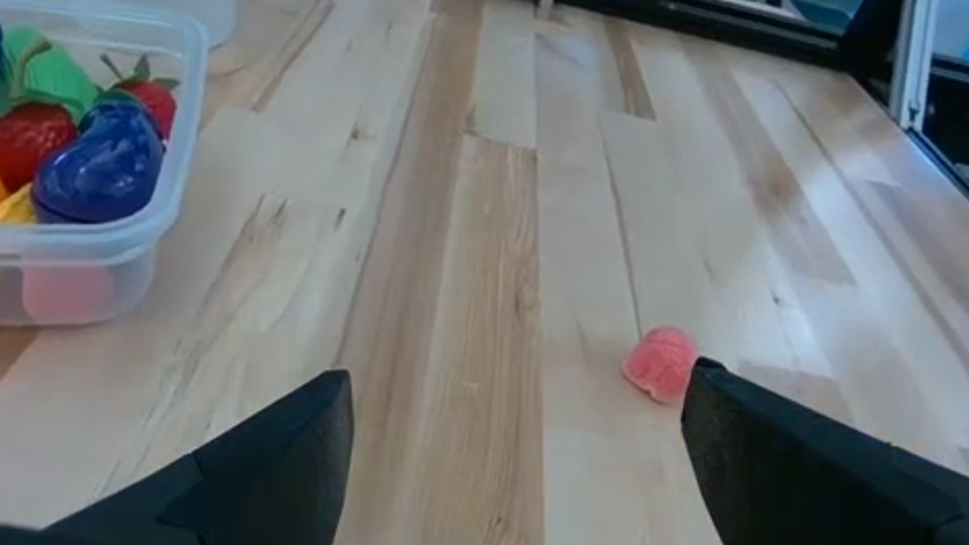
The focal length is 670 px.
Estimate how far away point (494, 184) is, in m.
0.358
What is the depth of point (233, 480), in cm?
6.8
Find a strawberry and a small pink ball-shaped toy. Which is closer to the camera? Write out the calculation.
Strawberry: at (15, 120), depth ≈ 21.9 cm
Small pink ball-shaped toy: at (659, 365), depth ≈ 25.4 cm
Depths: 21.9 < 25.4
Closer: strawberry
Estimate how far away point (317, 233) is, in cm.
29.5
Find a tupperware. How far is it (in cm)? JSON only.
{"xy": [5, 274], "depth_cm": 19.9}
